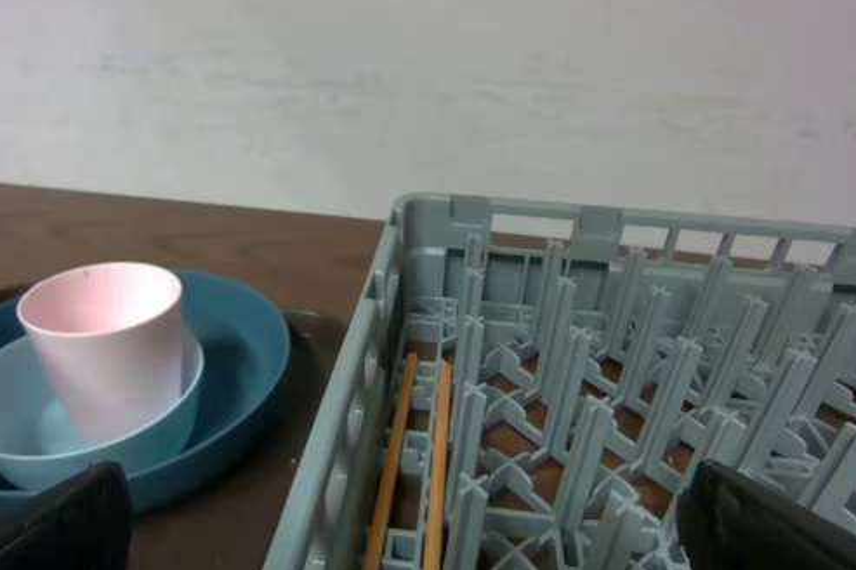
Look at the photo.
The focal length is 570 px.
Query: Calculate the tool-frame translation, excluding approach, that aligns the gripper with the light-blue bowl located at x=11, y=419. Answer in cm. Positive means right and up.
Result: [-21.1, -11.2]
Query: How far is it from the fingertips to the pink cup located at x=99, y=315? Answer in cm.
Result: 27.7
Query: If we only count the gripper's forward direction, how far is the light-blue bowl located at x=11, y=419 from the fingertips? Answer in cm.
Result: 17.7
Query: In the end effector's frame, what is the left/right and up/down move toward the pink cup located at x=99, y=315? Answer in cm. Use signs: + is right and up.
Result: [-16.8, -6.5]
